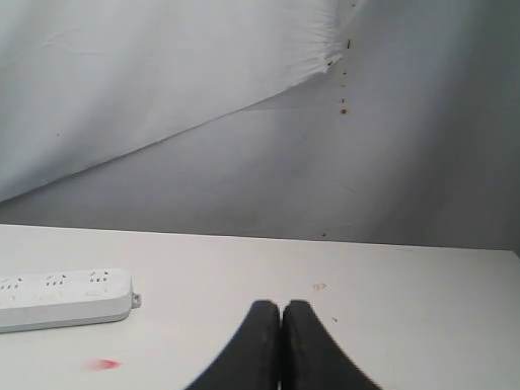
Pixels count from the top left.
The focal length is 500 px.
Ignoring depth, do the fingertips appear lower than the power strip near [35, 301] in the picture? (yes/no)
Yes.

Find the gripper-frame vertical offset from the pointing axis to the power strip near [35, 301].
Down: 171 millimeters.

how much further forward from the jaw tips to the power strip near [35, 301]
337 millimeters.

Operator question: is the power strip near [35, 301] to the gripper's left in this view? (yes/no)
Yes.

